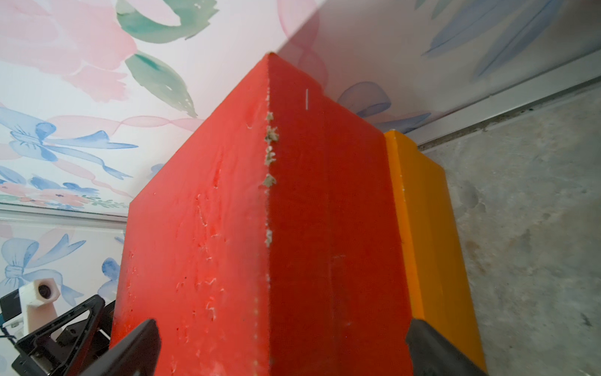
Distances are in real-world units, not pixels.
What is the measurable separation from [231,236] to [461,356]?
0.095 m

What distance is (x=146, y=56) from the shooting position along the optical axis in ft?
0.696

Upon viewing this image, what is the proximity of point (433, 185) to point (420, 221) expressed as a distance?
57 millimetres

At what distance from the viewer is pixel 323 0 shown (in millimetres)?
176

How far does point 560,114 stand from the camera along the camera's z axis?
221mm

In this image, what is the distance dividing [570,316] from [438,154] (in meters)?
0.160

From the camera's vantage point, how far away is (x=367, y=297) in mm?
132

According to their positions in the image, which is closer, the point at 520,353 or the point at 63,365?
the point at 520,353

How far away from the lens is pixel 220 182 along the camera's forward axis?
13.8 centimetres

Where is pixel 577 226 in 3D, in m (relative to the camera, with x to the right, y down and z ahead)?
(0.212, 0.028, 0.202)

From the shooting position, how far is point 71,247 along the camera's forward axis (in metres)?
0.637

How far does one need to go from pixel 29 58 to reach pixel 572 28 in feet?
1.467

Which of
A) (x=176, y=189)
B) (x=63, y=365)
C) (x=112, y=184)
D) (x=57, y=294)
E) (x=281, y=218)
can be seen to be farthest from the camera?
(x=112, y=184)

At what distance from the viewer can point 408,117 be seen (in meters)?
0.303

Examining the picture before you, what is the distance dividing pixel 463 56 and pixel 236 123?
213 mm

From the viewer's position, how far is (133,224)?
1.009ft

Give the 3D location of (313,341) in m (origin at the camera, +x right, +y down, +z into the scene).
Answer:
(0.005, 0.057, 0.101)

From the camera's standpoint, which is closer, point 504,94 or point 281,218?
point 281,218

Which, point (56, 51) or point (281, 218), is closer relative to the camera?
point (281, 218)

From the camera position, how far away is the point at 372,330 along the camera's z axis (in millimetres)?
129

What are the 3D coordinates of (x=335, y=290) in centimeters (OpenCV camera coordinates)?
(1.6, 4.4, 11.7)

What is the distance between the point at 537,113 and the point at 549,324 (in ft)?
0.534

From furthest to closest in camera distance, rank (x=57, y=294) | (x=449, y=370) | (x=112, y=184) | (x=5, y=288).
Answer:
(x=5, y=288), (x=112, y=184), (x=57, y=294), (x=449, y=370)
